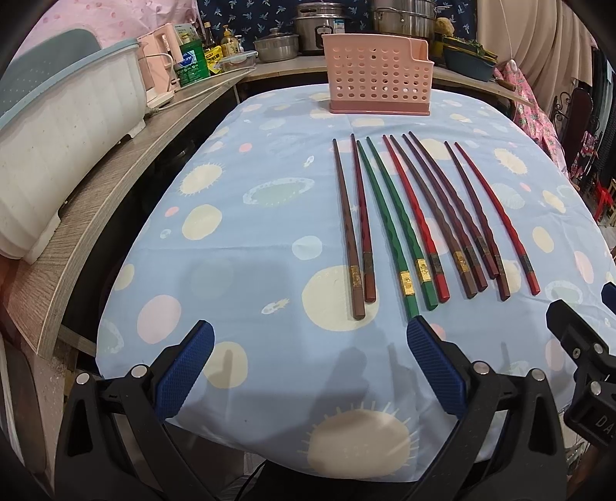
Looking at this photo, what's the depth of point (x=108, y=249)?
Approx. 42.9cm

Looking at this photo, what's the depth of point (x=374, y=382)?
Approx. 12.4cm

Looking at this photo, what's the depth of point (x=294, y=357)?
Approx. 14.1cm

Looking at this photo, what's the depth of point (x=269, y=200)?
Approx. 23.4cm

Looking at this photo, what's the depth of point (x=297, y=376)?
Approx. 13.3cm

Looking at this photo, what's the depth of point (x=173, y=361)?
Approx. 7.2cm

